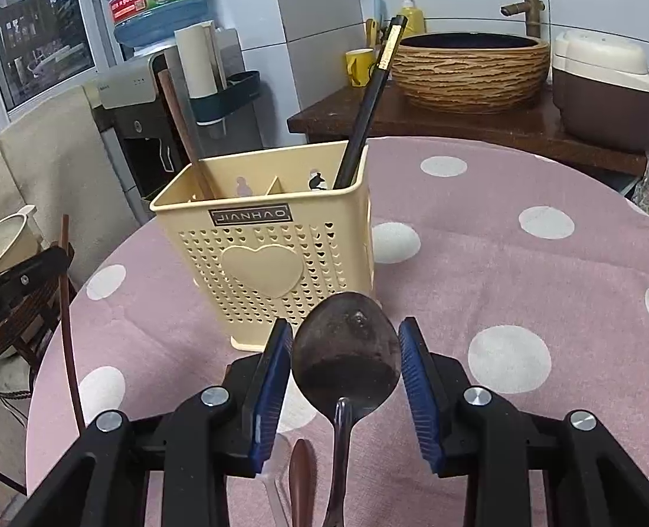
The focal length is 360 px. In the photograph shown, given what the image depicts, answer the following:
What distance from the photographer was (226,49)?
0.797m

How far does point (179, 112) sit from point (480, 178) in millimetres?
393

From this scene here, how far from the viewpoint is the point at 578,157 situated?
50.6 cm

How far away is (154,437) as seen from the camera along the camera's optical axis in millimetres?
73

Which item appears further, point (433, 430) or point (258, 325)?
point (258, 325)

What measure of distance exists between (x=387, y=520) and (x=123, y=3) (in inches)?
40.16

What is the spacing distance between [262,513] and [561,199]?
46.7cm

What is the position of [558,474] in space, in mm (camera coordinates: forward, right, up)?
(59, 51, -49)

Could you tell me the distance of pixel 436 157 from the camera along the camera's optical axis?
0.528m

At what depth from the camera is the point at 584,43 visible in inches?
14.98

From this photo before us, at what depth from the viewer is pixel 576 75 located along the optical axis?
420 millimetres

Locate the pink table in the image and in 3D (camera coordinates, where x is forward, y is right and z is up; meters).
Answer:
(550, 269), at (0.311, 0.224, -0.009)

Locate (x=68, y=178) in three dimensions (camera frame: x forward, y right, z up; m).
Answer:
(0.819, -0.731, 0.223)

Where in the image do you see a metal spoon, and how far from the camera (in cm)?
[344, 351], 11.4 cm

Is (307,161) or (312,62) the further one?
(312,62)

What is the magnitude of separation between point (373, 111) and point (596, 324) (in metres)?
0.260

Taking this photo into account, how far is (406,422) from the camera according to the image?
0.237 metres

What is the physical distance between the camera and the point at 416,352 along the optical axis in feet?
0.347

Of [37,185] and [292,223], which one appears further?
[37,185]
